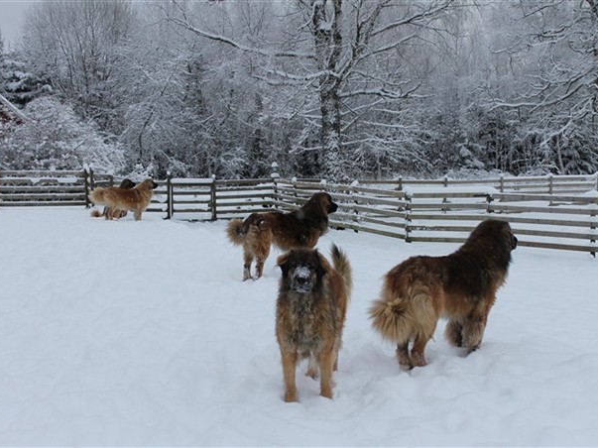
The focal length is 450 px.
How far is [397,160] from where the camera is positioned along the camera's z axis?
28.8 metres

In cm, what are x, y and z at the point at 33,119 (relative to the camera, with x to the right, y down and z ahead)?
(-1230, -484, 2047)

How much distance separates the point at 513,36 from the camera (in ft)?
70.4

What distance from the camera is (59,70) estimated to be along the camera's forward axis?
34937mm

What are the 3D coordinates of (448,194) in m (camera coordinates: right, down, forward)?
(3.86, -0.75, 11.59)

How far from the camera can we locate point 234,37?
2324cm

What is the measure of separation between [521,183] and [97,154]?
811 inches

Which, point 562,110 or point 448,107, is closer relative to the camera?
point 562,110

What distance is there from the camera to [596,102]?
817 inches

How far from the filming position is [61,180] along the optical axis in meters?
18.6

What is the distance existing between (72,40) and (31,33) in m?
6.15

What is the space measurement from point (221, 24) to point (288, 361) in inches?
1007

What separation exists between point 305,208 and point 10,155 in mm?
17597

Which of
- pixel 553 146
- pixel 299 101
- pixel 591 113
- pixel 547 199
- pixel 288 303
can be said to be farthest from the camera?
pixel 553 146

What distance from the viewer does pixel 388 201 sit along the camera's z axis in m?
12.2

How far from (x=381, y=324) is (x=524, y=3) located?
73.6ft

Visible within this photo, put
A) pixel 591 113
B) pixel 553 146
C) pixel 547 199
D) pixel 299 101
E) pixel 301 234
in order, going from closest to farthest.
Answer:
pixel 301 234, pixel 547 199, pixel 299 101, pixel 591 113, pixel 553 146

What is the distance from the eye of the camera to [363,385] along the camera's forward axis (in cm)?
407

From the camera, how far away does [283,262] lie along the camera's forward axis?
380cm

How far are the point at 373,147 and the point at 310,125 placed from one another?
13.6ft

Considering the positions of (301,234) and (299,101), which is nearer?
(301,234)

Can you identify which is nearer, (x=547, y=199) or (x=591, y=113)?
(x=547, y=199)

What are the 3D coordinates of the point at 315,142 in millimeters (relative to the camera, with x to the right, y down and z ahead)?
(1040, -5073, 27740)
